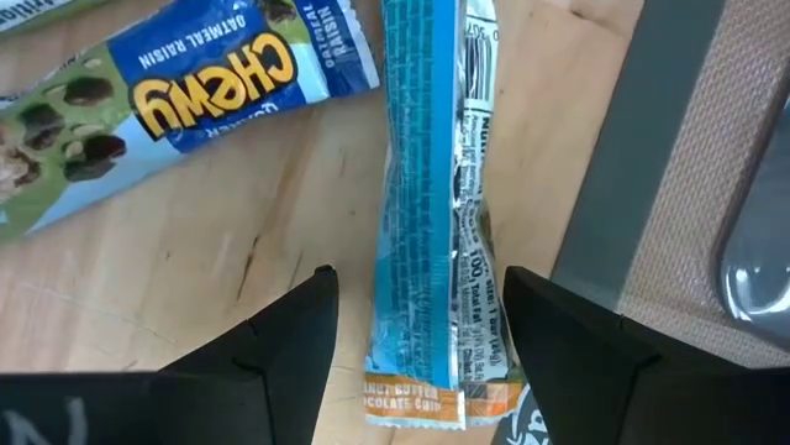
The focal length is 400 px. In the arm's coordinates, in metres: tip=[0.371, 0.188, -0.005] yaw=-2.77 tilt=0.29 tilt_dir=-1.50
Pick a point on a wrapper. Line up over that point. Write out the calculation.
Wrapper: pixel (226, 62)
Where the gripper would land: (432, 288)
Offset right in the image ≈ -0.047 m
Offset up in the image ≈ 0.053 m
Image right, in the arm's axes = (cos(yaw), sin(yaw)) = (cos(-2.77), sin(-2.77)) = (-0.932, -0.363)
Image up, in the arm's axes = (-sin(yaw), cos(yaw)) = (0.363, -0.932)
Move = offset right * image right + offset up * image up = -0.047 * (-0.932, -0.363) + 0.053 * (0.363, -0.932) = (0.063, -0.032) m
Target = tip + move = (0.371, 0.188) + (0.063, -0.032) = (0.434, 0.156) m
Distance to move = sqrt(0.063^2 + (-0.032)^2) = 0.071 m
Already lined up (within 0.02 m)? 0.071 >= 0.02, so no
